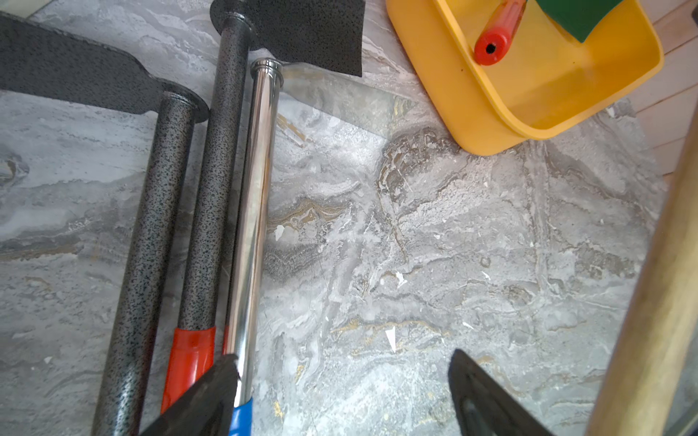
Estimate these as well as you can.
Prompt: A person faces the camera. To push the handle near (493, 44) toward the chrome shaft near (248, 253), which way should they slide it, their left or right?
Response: right

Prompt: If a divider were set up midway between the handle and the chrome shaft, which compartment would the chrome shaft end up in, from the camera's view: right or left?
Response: left

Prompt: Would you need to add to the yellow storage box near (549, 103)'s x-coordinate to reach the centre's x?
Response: no

